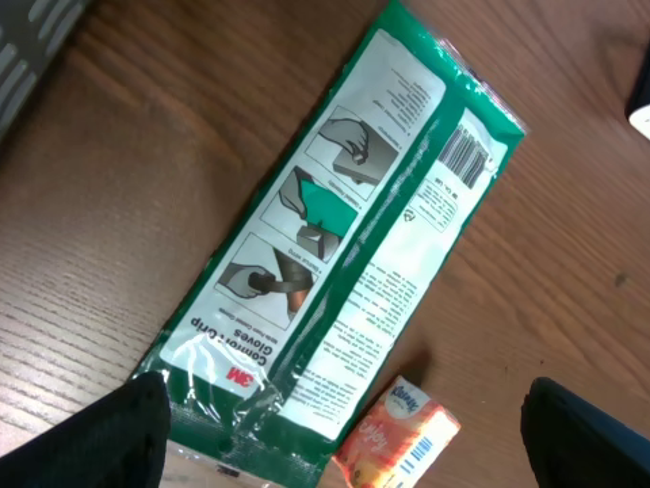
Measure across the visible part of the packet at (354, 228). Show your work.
Actual span ≈ 30.2 cm
Endpoints: (207, 454), (462, 64)
Span in pixels = √((462 − 207)² + (454 − 64)²) = 466 px
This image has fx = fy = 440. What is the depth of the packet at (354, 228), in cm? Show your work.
Depth = focal length × actual span / span in pixels = 440 × 30.2 / 466 = 28.5 cm
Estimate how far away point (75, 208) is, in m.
0.233
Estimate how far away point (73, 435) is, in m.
0.066
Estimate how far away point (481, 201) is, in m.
0.324
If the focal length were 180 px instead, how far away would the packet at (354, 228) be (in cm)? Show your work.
Depth = focal length × actual span / span in pixels = 180 × 30.2 / 466 = 11.7 cm
